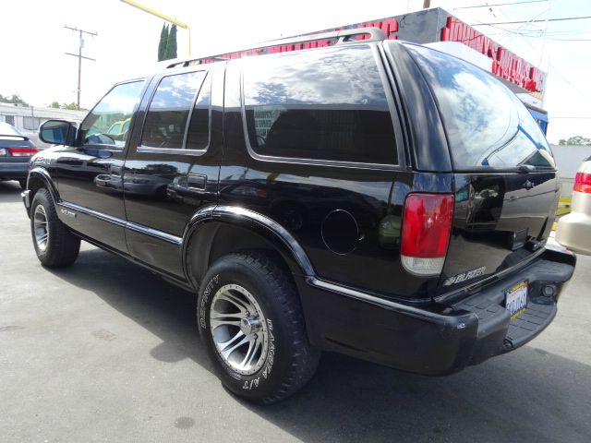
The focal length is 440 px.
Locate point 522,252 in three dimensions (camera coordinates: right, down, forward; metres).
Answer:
(1.28, 0.17, 2.46)

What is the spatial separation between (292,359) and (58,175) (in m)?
3.09

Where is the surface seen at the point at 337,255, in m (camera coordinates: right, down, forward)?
(0.19, 0.15, 1.94)

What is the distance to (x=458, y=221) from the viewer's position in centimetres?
183

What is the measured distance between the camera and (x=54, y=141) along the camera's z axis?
4.06 meters

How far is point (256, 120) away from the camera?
93.4 inches

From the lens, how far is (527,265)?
2586mm

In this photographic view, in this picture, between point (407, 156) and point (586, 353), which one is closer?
point (407, 156)

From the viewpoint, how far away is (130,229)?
3.19 metres

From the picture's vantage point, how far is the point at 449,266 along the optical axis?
6.07 ft

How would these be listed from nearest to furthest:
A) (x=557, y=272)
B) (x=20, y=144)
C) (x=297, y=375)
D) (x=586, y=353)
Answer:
(x=297, y=375) → (x=557, y=272) → (x=586, y=353) → (x=20, y=144)

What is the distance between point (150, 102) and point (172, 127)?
15.5 inches

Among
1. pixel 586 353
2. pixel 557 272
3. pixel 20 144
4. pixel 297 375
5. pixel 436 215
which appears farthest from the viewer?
pixel 20 144

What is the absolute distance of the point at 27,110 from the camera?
45.2 meters

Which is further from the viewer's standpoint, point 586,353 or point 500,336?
point 586,353

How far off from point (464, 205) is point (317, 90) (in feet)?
2.90

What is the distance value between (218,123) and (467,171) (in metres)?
1.41

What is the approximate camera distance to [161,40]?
115ft

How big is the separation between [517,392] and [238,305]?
70.1 inches

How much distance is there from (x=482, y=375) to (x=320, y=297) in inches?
59.7

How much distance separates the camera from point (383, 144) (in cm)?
186

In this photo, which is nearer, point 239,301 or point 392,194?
point 392,194

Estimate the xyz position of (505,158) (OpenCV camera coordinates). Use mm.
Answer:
(1051, -316, 2184)
